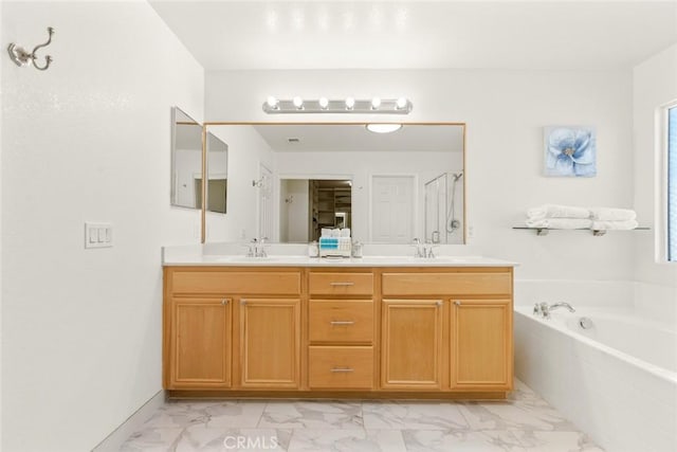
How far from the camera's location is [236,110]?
2953 mm

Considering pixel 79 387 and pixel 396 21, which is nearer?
pixel 79 387

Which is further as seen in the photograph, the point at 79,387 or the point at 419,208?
the point at 419,208

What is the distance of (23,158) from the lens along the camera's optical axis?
1.30m

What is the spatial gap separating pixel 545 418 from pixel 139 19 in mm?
2998

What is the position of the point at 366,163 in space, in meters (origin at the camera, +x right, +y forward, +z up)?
(0.20, 2.90, 0.45)

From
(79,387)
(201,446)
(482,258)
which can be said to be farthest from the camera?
(482,258)

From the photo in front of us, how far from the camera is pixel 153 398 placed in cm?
221

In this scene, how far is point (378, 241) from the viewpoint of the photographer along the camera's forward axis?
2.91m

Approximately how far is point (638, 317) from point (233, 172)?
299 centimetres

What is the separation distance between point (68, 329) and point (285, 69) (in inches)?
85.9

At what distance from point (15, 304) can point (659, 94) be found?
3.70 metres

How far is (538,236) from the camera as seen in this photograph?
2.94 metres

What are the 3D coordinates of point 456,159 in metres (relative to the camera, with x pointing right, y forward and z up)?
(0.86, 2.90, 0.49)

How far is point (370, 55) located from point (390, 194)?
37.5 inches

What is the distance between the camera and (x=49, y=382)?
142 centimetres

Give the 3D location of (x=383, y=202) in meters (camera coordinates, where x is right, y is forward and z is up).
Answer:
(0.33, 2.90, 0.17)

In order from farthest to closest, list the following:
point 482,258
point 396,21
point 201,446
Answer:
point 482,258 > point 396,21 > point 201,446

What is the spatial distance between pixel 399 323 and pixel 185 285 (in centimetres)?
126

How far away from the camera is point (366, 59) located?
9.00 feet

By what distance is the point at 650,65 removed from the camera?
2766mm

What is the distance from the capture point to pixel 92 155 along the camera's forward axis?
1.65 m

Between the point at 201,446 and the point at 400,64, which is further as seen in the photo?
the point at 400,64
